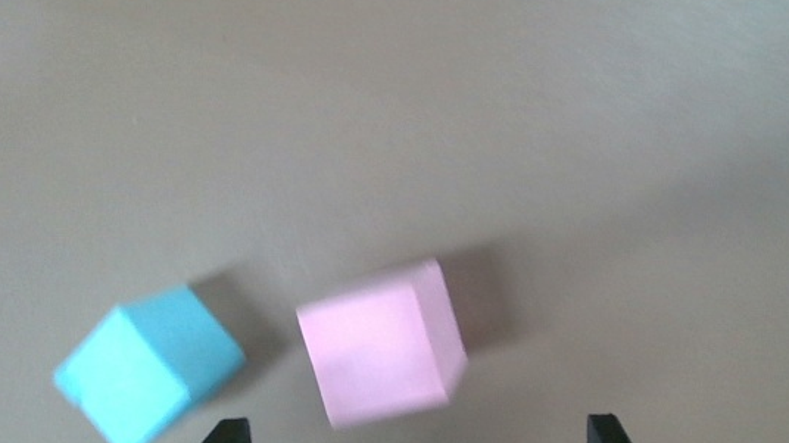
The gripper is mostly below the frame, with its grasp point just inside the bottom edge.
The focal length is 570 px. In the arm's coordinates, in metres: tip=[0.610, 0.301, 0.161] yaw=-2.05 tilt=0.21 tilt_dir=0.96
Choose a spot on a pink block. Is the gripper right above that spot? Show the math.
Pink block: at (383, 345)
Where the gripper would land: (498, 295)
Offset right in the image ≈ -0.046 m
Offset up in the image ≈ -0.011 m
Image right, in the arm's axes = (cos(yaw), sin(yaw)) = (cos(-2.05), sin(-2.05)) = (-0.461, -0.887)
Image up, in the arm's axes = (-sin(yaw), cos(yaw)) = (0.887, -0.461)
Move = offset right · image right + offset up · image up = -0.046 · (-0.461, -0.887) + (-0.011) · (0.887, -0.461) = (0.011, 0.046) m
New position = tip + move = (0.610, 0.301) + (0.011, 0.046) = (0.621, 0.347) m
Length of the move = √(0.011² + 0.046²) = 0.047 m
Lined up (within 0.02 m)? 0.047 ≥ 0.02, so no
